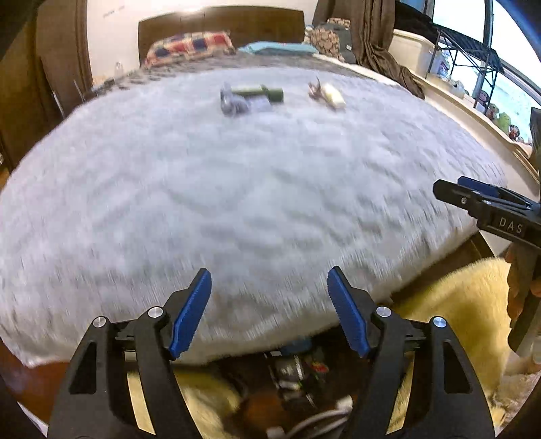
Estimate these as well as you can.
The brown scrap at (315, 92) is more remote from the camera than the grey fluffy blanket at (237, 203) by 18.7 centimetres.
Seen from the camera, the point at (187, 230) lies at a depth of 13.4 centimetres.
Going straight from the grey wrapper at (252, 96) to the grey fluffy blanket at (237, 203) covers 22.0 centimetres.
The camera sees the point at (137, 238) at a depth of 12.4 centimetres.
